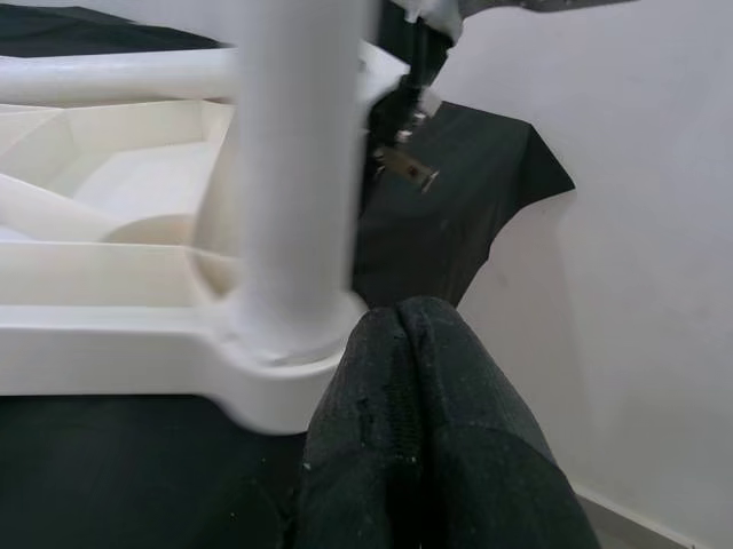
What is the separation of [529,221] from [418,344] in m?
0.657

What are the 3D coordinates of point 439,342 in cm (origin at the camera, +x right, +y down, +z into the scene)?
(1.1, 1.1, 7.5)

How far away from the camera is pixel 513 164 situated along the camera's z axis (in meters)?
0.547

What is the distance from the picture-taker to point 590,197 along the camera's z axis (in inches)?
24.84

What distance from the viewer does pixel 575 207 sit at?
0.647 m

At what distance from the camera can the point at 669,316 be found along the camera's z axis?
0.669m

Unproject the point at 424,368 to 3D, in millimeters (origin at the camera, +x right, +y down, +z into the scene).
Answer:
(8, 14, 71)

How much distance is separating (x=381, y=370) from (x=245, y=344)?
0.124 meters

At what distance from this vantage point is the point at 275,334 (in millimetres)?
182

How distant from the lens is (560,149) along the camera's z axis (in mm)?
617

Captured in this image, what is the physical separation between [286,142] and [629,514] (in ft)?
3.396

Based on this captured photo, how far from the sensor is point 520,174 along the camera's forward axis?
2.056 feet

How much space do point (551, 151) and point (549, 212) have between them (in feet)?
0.303

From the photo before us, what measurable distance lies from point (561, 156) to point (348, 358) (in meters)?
0.626

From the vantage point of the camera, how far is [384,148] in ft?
0.810

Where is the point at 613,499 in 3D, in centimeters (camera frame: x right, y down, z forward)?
(46.8, 43.2, 88.9)

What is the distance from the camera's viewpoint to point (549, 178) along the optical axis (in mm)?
618
